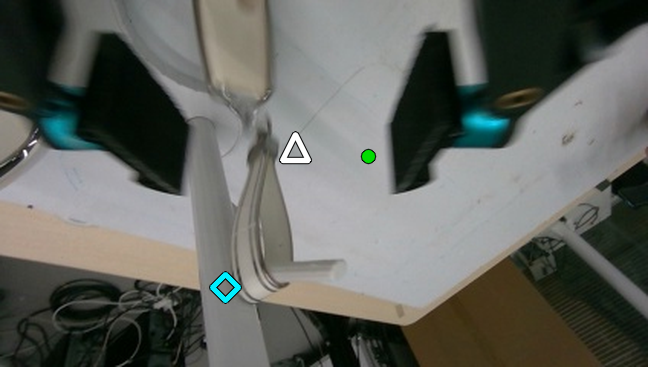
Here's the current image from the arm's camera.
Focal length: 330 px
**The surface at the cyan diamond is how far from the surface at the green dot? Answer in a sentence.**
The actual distance between the surface at the green dot and the surface at the cyan diamond is close to 205 millimetres.

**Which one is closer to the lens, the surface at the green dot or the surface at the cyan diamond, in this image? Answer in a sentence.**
Depth-wise, of the surface at the green dot and the surface at the cyan diamond, the nearer is the surface at the cyan diamond.

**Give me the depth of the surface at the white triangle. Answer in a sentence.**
Relative to the camera, the surface at the white triangle sits at a depth of 272 millimetres.

